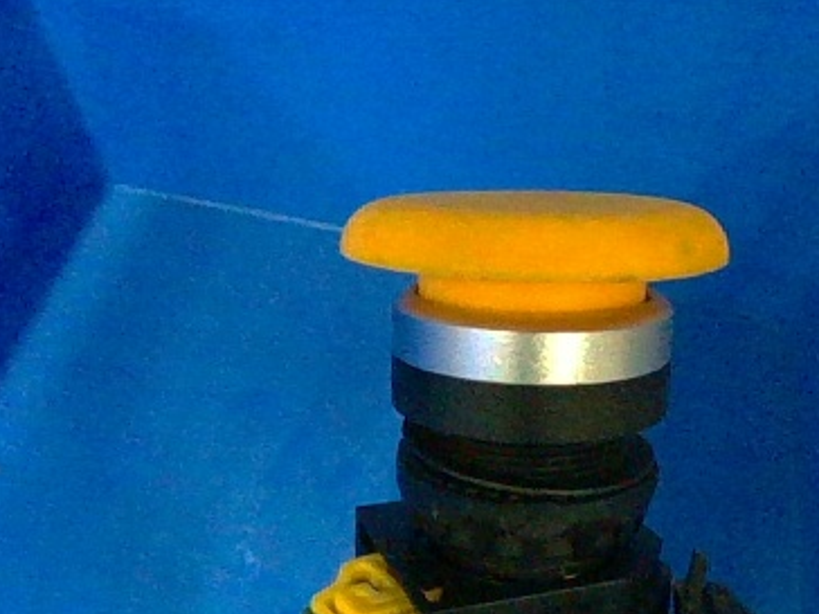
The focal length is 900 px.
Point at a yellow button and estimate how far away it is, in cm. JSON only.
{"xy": [532, 262], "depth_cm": 8.0}
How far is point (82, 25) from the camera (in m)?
0.30
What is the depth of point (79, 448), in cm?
29.9
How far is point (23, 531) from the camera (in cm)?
27.9
